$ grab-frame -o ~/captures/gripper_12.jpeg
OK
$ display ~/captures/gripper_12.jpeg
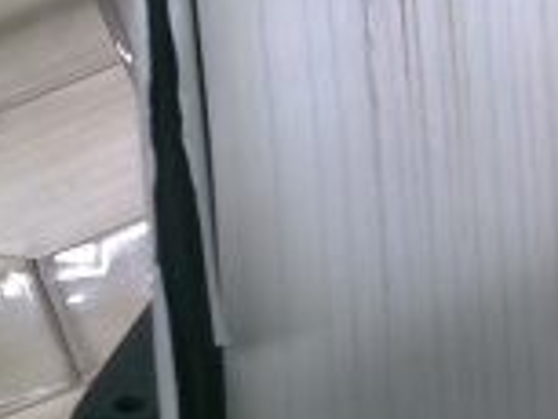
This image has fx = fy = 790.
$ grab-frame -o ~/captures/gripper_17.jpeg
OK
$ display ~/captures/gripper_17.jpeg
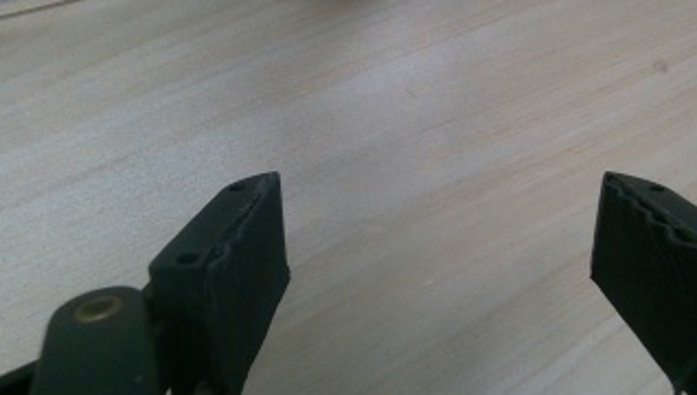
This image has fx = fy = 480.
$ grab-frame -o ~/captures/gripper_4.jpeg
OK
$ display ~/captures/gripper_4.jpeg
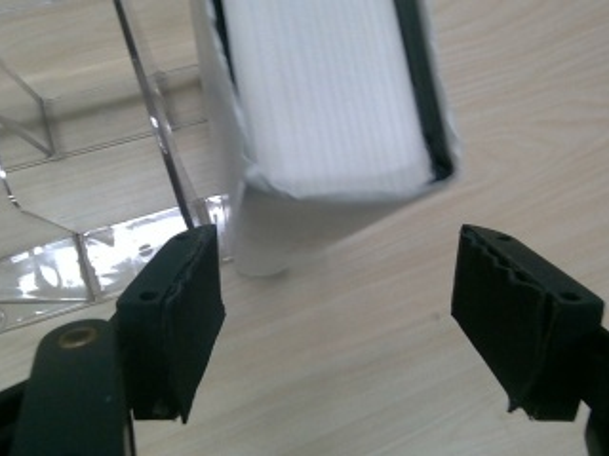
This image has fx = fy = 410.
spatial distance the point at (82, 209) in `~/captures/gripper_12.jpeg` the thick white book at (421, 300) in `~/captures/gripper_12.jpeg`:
23.2 cm.
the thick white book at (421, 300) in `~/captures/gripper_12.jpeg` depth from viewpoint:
7.1 cm.
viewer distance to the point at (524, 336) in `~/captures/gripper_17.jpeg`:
14.1 cm.
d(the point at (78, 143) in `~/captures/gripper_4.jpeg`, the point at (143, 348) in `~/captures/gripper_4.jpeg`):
25.7 cm.
